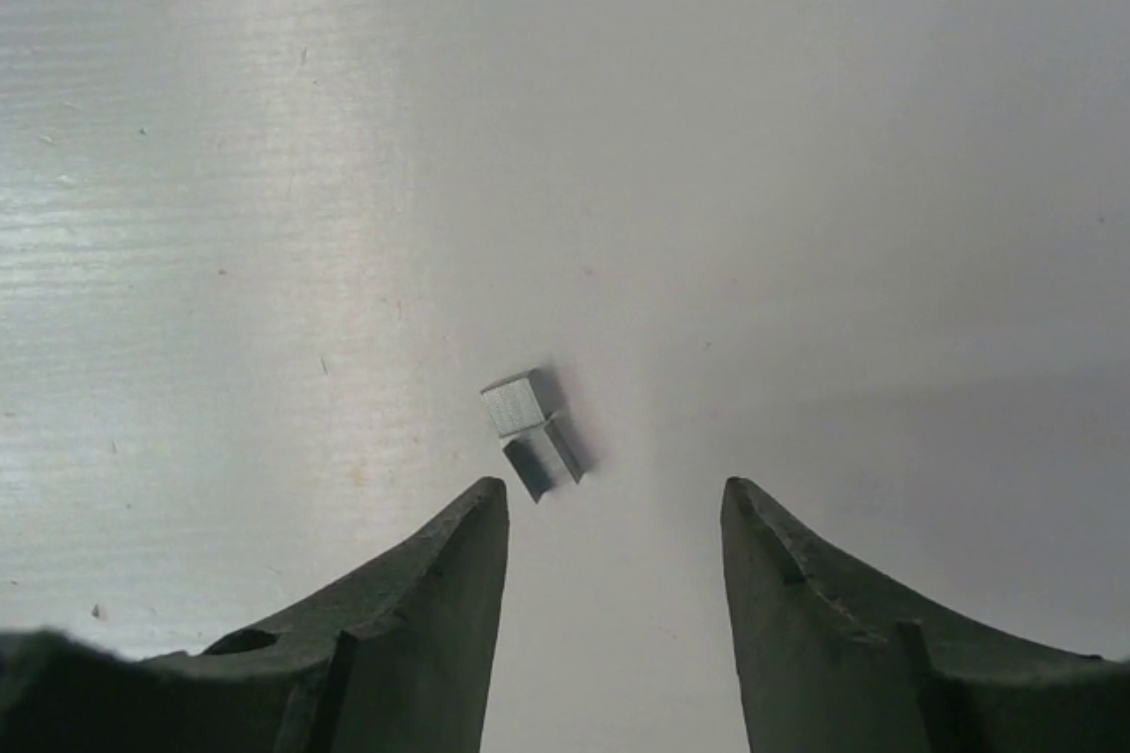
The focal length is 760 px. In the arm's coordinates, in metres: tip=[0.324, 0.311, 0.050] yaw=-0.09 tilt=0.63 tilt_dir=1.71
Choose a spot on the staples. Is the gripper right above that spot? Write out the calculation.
Staples: at (515, 407)
Where the gripper would land: (638, 434)
Gap right in the picture ≈ -0.029 m
Gap up in the picture ≈ 0.007 m
Picture right, in the arm's axes = (cos(yaw), sin(yaw)) = (cos(-0.09), sin(-0.09)) = (0.996, -0.090)
Picture up, in the arm's axes = (-sin(yaw), cos(yaw)) = (0.090, 0.996)
Move = gap right × picture right + gap up × picture up = -0.029 × (0.996, -0.090) + 0.007 × (0.090, 0.996) = (-0.028, 0.010) m
New position = tip + move = (0.324, 0.311) + (-0.028, 0.010) = (0.296, 0.321) m
Distance to move = √((-0.028)² + 0.010²) = 0.030 m
Lined up (within 0.02 m)? 0.030 ≥ 0.02, so no
